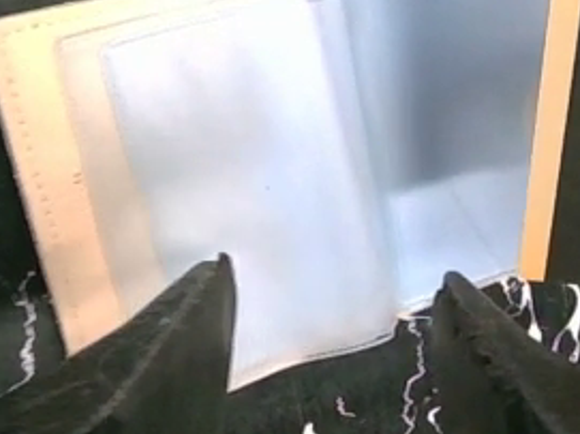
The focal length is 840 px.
Can you measure the spot at pixel (x=300, y=88) to the spot at pixel (x=24, y=227)?
a) 7.1 cm
b) 2.7 cm
c) 11.4 cm
d) 4.4 cm
a)

From this vantage point, how far off is the spot at pixel (x=24, y=227)?
a) 10.7 cm
b) 19.1 cm
b)

What distance is the spot at pixel (x=262, y=99) from the camera at?
a) 19.8 cm
b) 10.3 cm
a)

How much distance separates the camera from the spot at pixel (x=283, y=381)?
a) 40.4 cm
b) 69.9 cm
c) 121.0 cm
d) 23.4 cm
d)

Range to the spot at pixel (x=300, y=88)?
a) 20.1 cm
b) 88.3 cm
c) 184.8 cm
d) 42.2 cm
a)

So how much further back is the spot at pixel (x=334, y=345) than the spot at pixel (x=31, y=187), then?
a) 4.5 cm
b) 9.7 cm
a)

Find the depth of the spot at pixel (x=283, y=334).
a) 41.8 cm
b) 22.0 cm
b)

